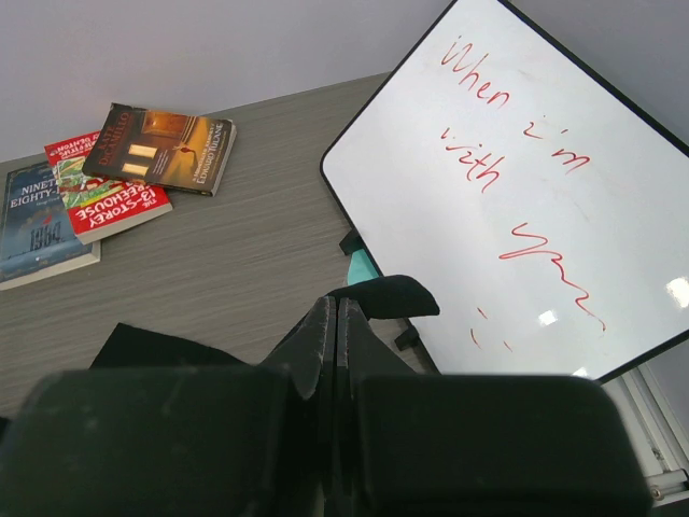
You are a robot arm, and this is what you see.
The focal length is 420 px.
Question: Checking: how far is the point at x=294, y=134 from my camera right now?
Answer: I'd say 26.2 inches.

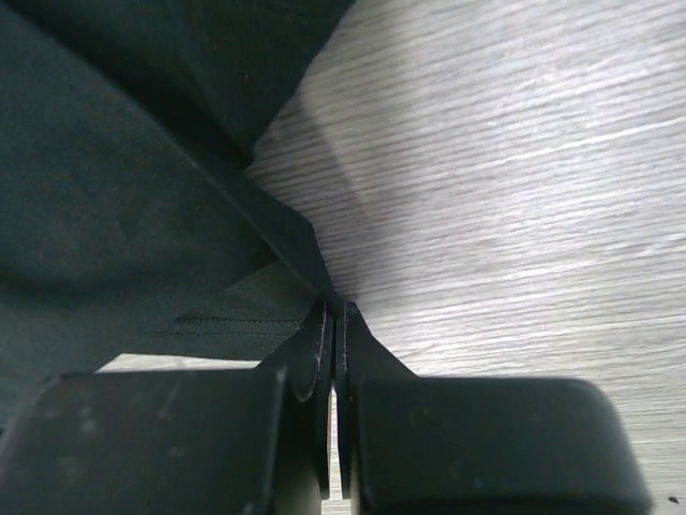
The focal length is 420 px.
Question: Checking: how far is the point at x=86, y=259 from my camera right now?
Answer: I'd say 5.7 inches.

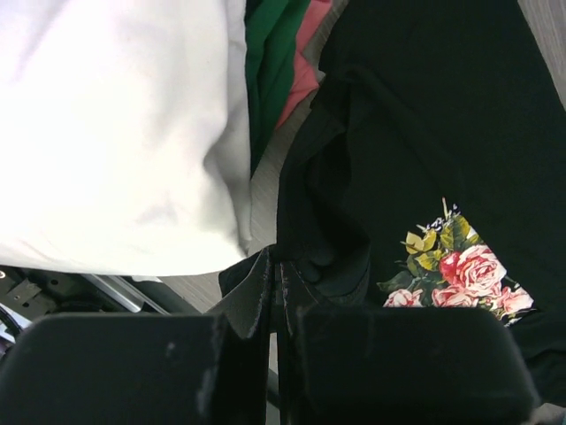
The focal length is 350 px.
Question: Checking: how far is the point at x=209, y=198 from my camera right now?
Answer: I'd say 7.8 inches.

